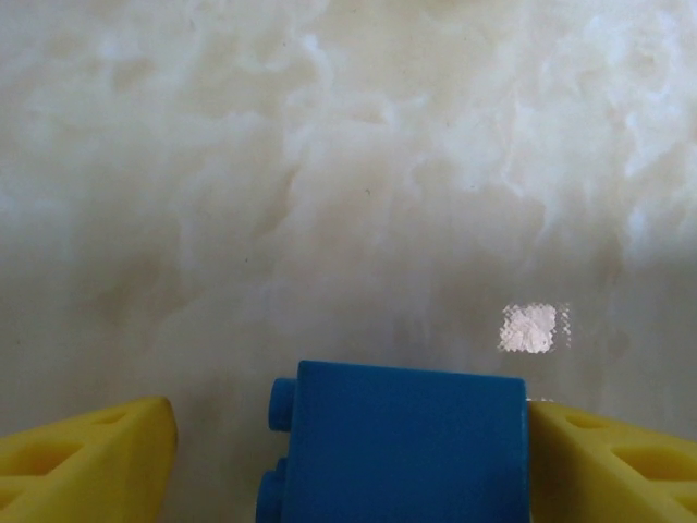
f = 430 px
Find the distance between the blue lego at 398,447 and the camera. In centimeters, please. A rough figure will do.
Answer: Estimated at 7 cm.
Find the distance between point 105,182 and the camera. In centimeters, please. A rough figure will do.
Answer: Estimated at 12 cm.
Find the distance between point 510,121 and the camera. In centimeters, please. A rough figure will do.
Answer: Estimated at 12 cm.
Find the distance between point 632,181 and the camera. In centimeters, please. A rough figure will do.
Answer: Estimated at 12 cm.
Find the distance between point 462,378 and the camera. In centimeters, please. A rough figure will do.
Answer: Estimated at 7 cm.
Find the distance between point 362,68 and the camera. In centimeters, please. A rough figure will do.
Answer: Estimated at 13 cm.
